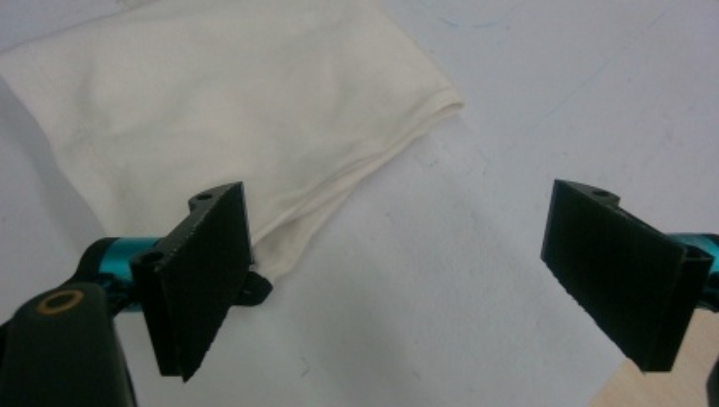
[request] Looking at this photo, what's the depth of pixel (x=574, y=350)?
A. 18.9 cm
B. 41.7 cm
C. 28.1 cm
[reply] A
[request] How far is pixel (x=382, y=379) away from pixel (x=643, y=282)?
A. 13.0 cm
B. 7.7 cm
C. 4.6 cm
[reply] A
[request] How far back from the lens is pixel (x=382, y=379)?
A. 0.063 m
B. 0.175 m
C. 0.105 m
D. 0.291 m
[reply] B
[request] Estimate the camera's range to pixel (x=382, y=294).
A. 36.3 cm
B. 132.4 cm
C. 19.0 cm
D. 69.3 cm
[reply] C
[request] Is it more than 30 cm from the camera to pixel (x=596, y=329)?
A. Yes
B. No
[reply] B
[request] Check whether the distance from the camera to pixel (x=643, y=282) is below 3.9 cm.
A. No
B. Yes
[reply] A
